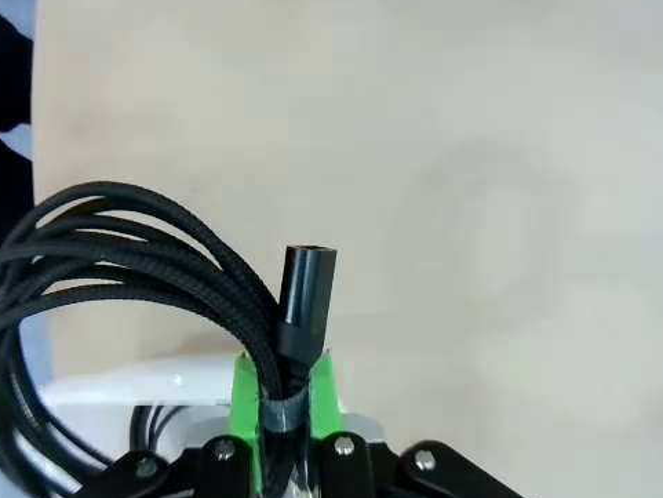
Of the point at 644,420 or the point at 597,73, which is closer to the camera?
the point at 597,73

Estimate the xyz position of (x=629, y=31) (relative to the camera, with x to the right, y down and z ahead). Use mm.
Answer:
(224, -160, 300)

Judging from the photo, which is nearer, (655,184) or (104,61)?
(655,184)

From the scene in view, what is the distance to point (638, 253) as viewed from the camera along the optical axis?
323 millimetres

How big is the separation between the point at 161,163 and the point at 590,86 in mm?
314

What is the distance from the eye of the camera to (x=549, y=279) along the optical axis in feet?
1.090

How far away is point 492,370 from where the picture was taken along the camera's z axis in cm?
34.5

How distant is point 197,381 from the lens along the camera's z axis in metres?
0.244

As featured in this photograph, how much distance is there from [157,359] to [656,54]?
450mm

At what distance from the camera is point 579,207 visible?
0.323 meters

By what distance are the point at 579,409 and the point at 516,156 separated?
0.648 feet

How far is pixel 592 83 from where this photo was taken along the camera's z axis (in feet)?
1.017

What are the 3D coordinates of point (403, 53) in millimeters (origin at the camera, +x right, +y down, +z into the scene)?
(50, -132, 319)

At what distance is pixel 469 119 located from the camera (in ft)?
1.057

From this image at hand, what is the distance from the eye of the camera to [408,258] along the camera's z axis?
0.339m

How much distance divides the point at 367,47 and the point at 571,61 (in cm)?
14.6
